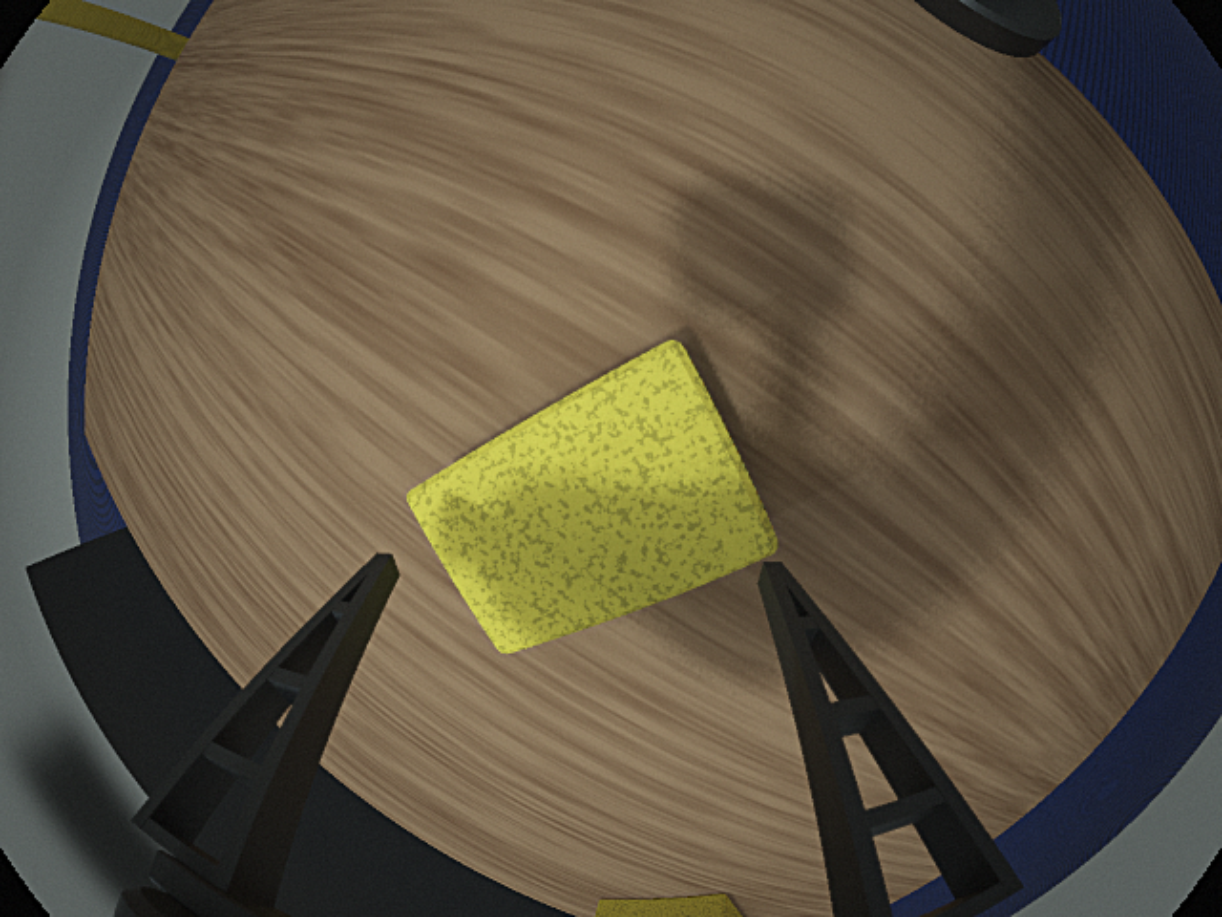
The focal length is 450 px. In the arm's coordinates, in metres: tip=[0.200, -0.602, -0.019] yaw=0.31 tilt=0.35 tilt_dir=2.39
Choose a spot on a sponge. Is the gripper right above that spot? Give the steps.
Sponge: at (596, 505)
Where the gripper would land: (596, 535)
Error right in the picture ≈ 0.001 m
Error up in the picture ≈ 0.008 m
Picture right, in the arm's axes = (cos(yaw), sin(yaw)) = (cos(0.31), sin(0.31)) = (0.952, 0.305)
Picture up, in the arm's axes = (-sin(yaw), cos(yaw)) = (-0.305, 0.952)
Move = error right * picture right + error up * picture up = 0.001 * (0.952, 0.305) + 0.008 * (-0.305, 0.952) = (-0.001, 0.008) m
New position = tip + move = (0.200, -0.602) + (-0.001, 0.008) = (0.199, -0.594) m
Length of the move = sqrt((-0.001)^2 + 0.008^2) = 0.008 m
Lined up (within 0.02 m)? 0.008 < 0.02, so yes
